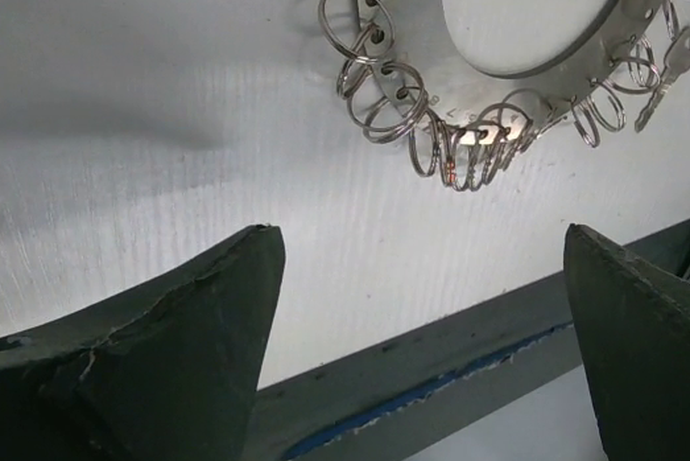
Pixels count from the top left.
Prompt: What is the forward (approach-axis) distance from the jaw tips to the silver key at [680, 58]?
Response: 12.5 cm

Prompt: Does the silver key at [680, 58] lie on the left-hand or right-hand side of the gripper?
Response: Right

